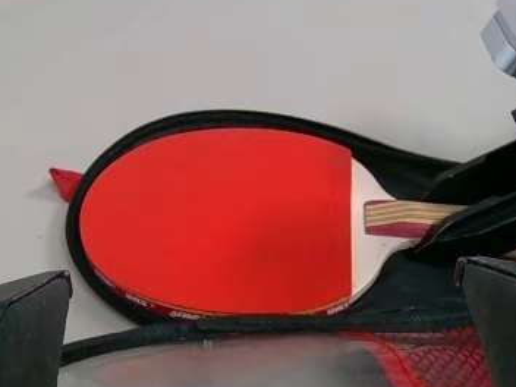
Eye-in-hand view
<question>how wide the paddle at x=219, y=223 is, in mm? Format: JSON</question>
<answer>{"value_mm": 182}</answer>
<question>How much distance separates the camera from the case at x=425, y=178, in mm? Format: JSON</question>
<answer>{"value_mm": 325}</answer>
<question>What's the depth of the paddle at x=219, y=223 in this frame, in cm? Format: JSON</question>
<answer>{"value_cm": 29.8}</answer>
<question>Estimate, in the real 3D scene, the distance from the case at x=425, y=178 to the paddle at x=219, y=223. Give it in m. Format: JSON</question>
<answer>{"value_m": 0.124}</answer>
